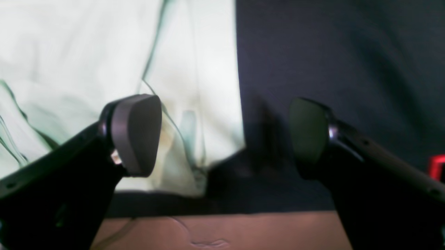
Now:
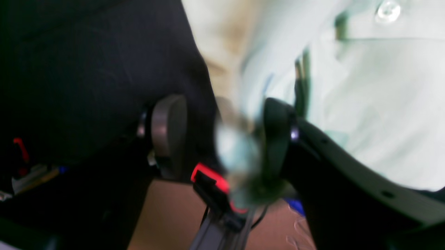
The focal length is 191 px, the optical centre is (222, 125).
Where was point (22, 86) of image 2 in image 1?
out of view
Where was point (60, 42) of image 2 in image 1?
out of view
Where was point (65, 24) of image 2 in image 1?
out of view
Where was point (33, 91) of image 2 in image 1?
out of view
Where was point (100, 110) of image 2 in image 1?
out of view
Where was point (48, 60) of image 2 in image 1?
out of view
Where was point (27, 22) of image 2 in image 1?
out of view
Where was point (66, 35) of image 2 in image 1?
out of view
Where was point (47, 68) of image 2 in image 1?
out of view
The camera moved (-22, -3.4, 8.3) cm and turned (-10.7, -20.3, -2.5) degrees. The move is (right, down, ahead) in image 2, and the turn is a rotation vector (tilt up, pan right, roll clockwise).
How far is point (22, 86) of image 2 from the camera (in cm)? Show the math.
In image 1: out of view, so can't triangulate
Estimated depth ≈ 31.9 cm
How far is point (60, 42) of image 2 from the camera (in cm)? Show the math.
In image 1: out of view, so can't triangulate
Estimated depth ≈ 24.8 cm
